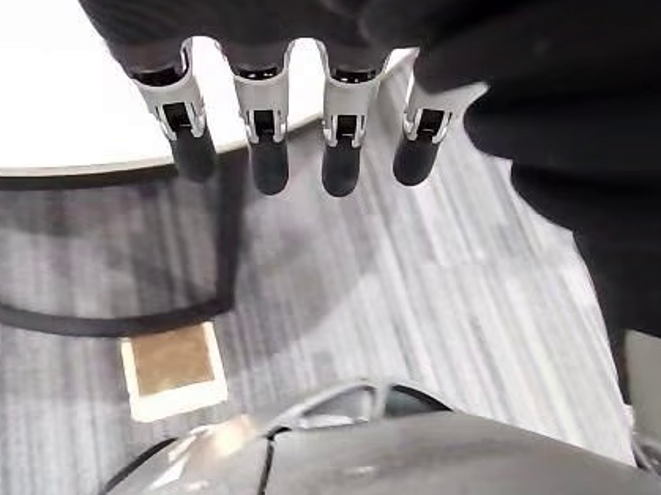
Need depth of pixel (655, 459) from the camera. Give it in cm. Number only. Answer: 8.3
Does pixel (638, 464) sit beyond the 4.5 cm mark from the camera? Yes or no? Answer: Yes.
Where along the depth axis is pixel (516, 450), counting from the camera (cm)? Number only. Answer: 9.3
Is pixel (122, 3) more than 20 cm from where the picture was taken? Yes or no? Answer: No.
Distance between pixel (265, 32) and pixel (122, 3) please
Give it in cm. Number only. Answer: 2.1
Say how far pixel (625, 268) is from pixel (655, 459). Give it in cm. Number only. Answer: 4.5
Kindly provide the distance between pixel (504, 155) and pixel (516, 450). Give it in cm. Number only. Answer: 6.1
